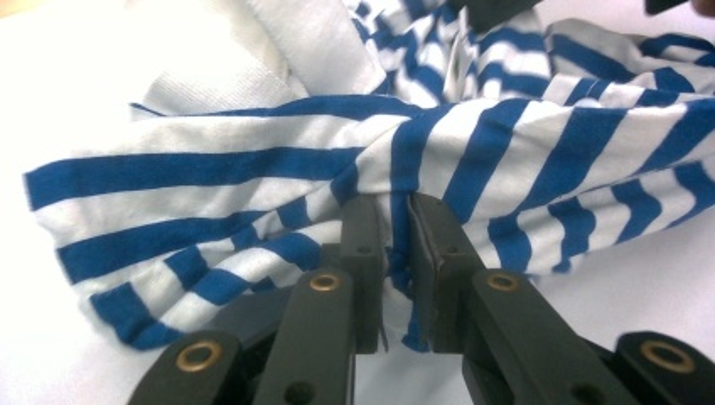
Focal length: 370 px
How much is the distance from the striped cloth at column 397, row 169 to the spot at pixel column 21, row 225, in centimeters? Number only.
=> 14.6
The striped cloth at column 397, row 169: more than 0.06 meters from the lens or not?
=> Yes.
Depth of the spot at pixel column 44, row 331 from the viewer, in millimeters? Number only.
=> 119
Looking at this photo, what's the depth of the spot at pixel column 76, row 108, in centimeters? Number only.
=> 17.5
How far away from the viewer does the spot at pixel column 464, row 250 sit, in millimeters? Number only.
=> 76
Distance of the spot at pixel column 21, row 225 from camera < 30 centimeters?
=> Yes.
